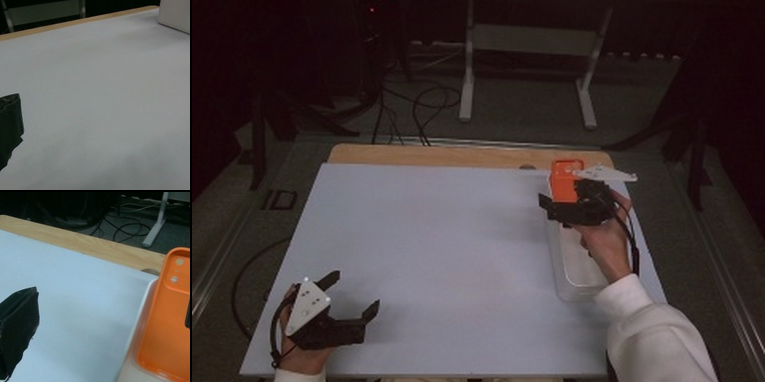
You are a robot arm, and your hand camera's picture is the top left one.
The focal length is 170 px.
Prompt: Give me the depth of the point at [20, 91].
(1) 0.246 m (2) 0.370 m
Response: (1)

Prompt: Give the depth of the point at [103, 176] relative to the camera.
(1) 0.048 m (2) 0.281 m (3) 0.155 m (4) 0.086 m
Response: (3)

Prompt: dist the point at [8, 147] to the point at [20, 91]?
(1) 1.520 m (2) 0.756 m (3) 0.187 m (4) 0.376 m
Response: (3)

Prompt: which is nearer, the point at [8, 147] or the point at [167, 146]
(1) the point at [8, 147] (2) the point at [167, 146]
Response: (1)

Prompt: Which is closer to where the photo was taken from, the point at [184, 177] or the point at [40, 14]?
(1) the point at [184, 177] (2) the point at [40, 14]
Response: (1)

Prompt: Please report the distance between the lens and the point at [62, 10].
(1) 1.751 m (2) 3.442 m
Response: (1)

